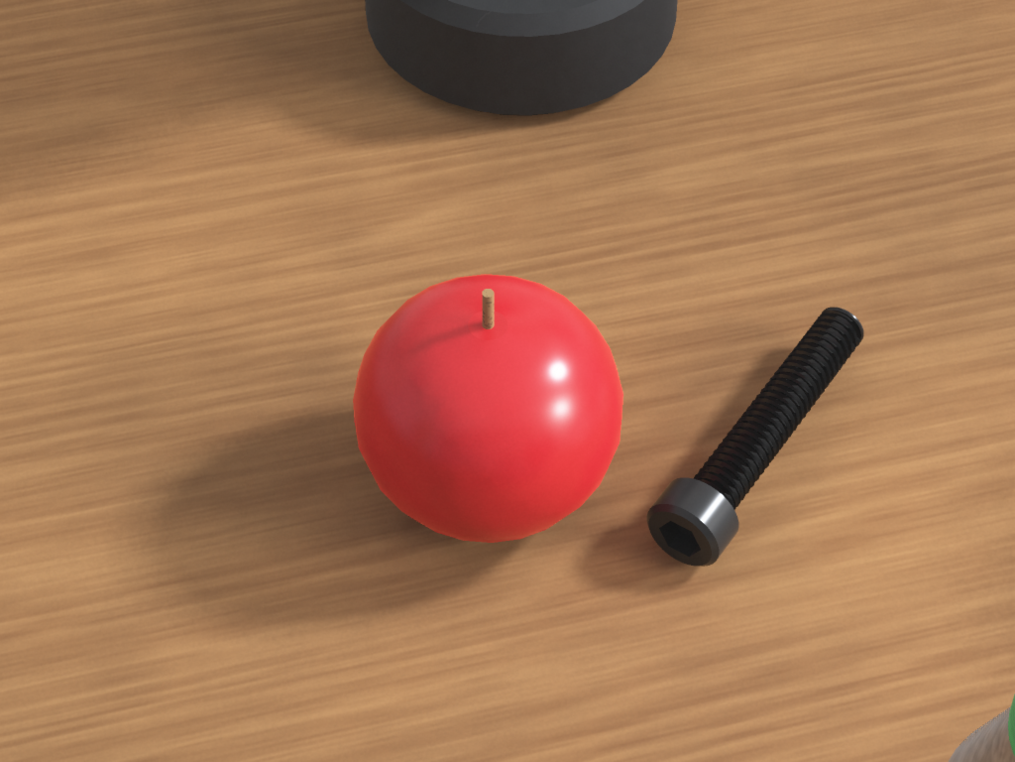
Length of the straight line joining the bolt located at x=750, y=444 and the surface at x=643, y=621?
A) 95 mm
B) 48 mm
C) 185 mm
D) 364 mm
Answer:
B)
Length of the straight line joining the surface at x=62, y=673 and the surface at x=375, y=337?
A) 139 mm
B) 99 mm
Answer:
B)
Length of the straight line joining the surface at x=420, y=434 and the surface at x=368, y=444? (in mm)
Answer:
18 mm.
Length of the straight line joining the surface at x=990, y=552 and the surface at x=470, y=187?
A) 165 mm
B) 89 mm
Answer:
A)
